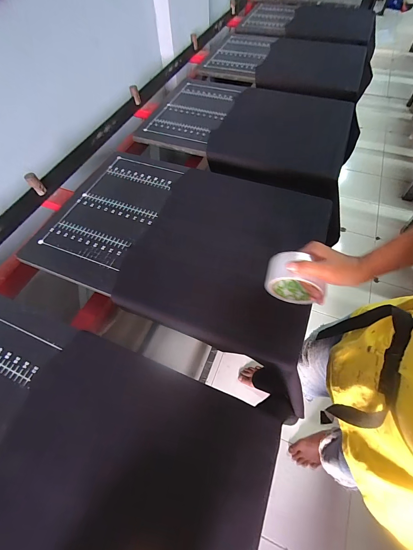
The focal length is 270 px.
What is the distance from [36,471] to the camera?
362 mm

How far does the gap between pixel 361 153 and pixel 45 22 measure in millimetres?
1857

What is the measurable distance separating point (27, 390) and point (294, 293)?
47.0 centimetres

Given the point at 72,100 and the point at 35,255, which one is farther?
the point at 72,100

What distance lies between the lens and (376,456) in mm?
388

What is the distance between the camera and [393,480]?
0.356m

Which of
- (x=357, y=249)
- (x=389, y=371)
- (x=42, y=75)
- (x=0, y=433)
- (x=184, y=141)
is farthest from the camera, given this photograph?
(x=357, y=249)

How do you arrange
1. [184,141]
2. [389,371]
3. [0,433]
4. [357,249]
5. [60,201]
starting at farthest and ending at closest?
[357,249] > [184,141] > [60,201] > [0,433] > [389,371]

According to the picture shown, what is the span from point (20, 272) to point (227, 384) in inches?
33.60

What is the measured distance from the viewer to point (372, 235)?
5.015 ft

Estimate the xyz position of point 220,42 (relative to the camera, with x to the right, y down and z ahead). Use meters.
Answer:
(0.061, -1.059, 1.172)

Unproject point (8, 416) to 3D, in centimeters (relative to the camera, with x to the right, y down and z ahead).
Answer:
(-29.8, 21.3, 40.2)

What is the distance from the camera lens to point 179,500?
0.344 meters

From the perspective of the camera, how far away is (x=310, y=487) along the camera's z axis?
0.985 meters

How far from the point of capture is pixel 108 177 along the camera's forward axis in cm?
67.6

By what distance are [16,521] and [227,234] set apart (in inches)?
21.43

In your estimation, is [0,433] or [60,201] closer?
[0,433]

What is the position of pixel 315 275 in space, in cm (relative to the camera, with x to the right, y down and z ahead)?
(16.3, -0.1, 40.1)

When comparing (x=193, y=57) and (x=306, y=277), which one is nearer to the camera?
(x=306, y=277)

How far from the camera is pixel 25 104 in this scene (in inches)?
42.47

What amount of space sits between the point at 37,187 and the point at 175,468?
64.3 cm

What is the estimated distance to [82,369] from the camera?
0.417 metres

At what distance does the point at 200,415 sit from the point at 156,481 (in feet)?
0.307
